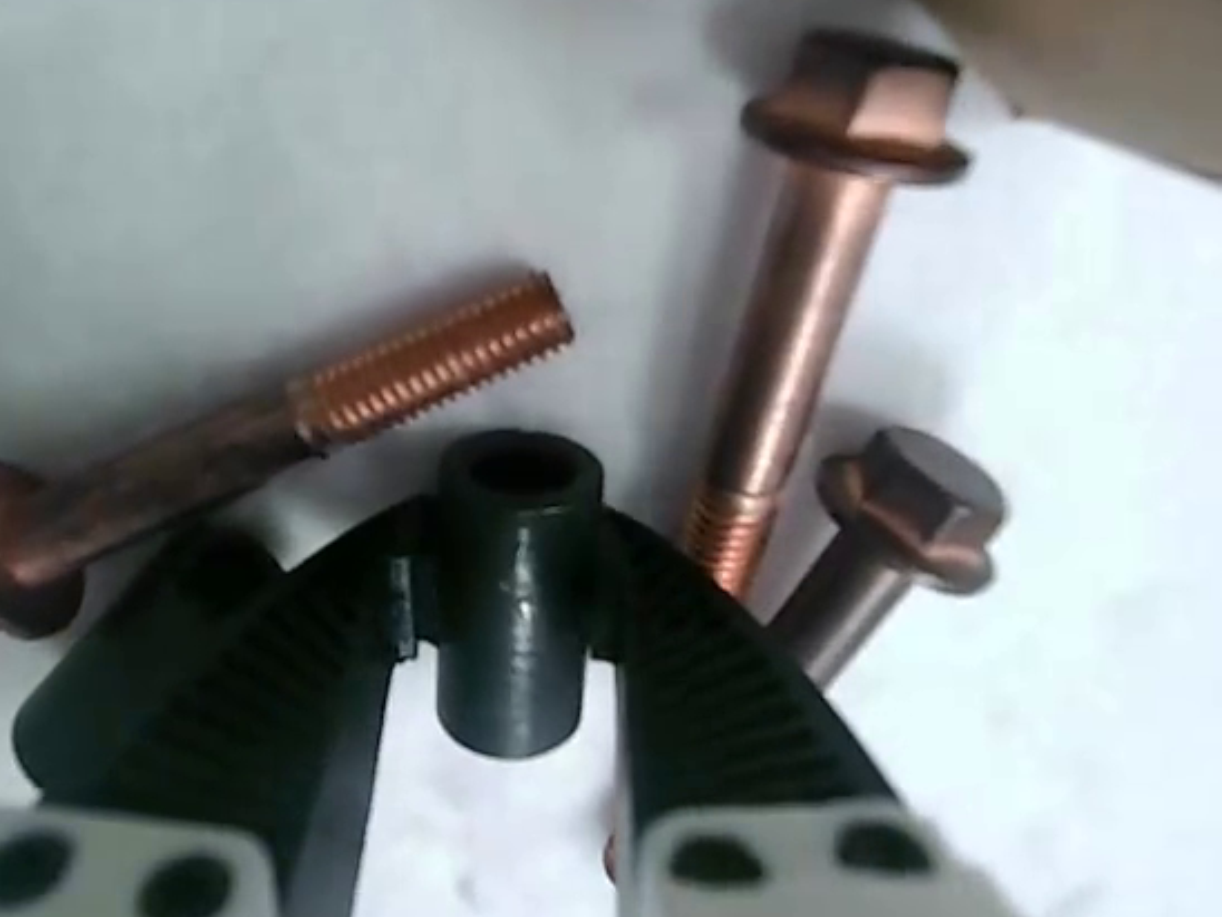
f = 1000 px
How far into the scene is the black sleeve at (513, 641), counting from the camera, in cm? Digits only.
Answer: 11.3
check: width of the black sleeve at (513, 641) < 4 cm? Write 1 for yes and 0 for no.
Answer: 1
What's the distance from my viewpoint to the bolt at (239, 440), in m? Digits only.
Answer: 0.105
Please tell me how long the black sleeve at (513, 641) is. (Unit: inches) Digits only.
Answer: 1.5
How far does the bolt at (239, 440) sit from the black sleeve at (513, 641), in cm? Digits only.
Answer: 3.7
